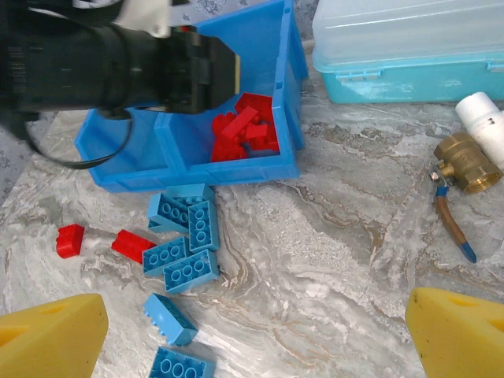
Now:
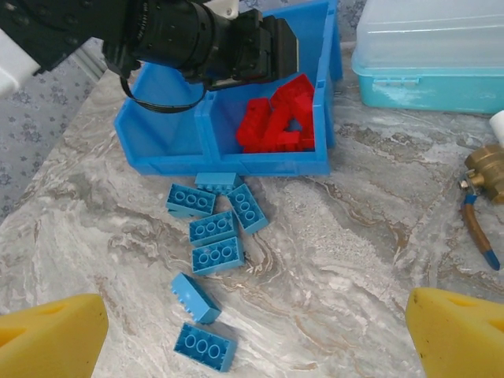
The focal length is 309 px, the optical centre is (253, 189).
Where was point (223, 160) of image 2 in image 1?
[189, 171]
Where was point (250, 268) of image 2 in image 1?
[226, 281]
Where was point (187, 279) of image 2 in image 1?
[160, 299]
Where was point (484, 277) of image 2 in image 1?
[462, 271]
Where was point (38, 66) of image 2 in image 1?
moved
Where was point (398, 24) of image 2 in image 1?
[353, 17]
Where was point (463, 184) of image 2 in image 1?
[434, 176]
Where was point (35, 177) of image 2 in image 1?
[5, 204]
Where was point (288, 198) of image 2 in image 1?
[260, 205]
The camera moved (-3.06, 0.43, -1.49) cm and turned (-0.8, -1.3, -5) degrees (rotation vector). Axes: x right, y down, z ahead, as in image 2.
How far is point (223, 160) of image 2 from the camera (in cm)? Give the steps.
Same point in image 1: (189, 171)
Lens distortion: small
Corrected for the turn = (189, 171) rotated by (0.8, 1.3, 5) degrees = (198, 162)
Disparity in x = 198 - 223 = -25 px
Pixels from centre = 198 - 253 = -55 px
Depth = (focal length · move right - pixels from centre · move ahead) / disparity = (309 · (-3.06) - (-55) · (-1.49)) / (-25) = (-945.54 - 81.95) / (-25) = -1027.49 / (-25) = 41.1 cm
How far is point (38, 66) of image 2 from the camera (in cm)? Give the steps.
Same point in image 1: it moved, so can't triangulate
Estimated depth ≈ 18.6 cm
